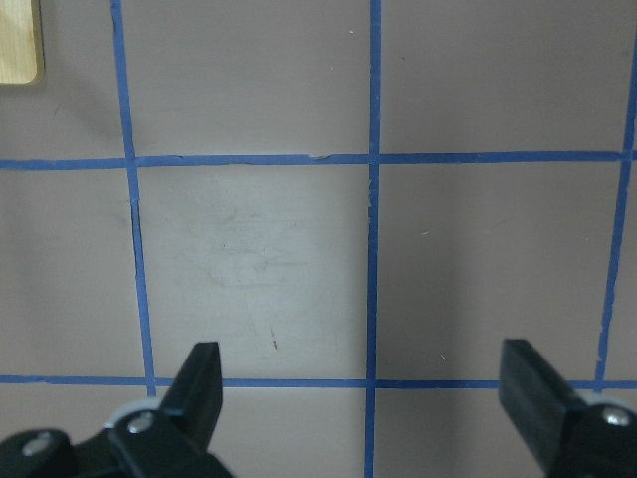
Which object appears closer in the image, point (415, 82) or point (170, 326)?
point (415, 82)

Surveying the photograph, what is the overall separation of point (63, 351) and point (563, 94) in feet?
1.879

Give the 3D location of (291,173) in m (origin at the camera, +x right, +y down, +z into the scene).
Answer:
(-0.035, -0.062, 0.456)

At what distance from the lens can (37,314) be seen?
0.497 meters

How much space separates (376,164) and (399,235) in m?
0.074

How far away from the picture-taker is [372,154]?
17.71 inches

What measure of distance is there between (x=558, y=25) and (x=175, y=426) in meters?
0.463

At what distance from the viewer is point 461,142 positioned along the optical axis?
0.445 meters

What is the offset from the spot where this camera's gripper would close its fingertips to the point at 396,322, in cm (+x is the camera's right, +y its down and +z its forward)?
(6.1, 4.9, 32.5)

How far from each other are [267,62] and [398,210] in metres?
0.188

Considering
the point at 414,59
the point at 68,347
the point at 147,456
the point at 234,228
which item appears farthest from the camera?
the point at 68,347

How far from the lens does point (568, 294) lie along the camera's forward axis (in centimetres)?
47.2

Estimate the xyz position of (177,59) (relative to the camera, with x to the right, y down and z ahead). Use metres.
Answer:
(-0.140, -0.168, 0.438)

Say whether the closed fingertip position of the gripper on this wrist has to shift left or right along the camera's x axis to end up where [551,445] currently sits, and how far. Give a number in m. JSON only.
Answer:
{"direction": "right", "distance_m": 0.042}

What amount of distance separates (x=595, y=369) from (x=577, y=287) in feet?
0.312

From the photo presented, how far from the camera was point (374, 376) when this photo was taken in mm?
498

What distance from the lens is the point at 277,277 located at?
1.572 feet

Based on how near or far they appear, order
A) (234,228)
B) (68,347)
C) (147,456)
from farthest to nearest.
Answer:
(68,347) → (234,228) → (147,456)

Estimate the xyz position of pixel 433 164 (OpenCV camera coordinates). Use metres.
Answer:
(0.103, -0.070, 0.450)

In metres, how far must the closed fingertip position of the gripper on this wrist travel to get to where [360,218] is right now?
0.310

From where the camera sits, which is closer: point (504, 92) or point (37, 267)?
point (504, 92)

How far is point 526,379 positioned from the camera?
0.412 feet

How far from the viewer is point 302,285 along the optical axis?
0.480m

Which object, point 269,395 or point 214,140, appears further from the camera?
point 269,395

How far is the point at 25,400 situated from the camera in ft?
1.705

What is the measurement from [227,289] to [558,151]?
353 millimetres

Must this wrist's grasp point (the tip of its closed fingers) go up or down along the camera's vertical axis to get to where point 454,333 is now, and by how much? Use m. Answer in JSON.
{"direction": "down", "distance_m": 0.061}
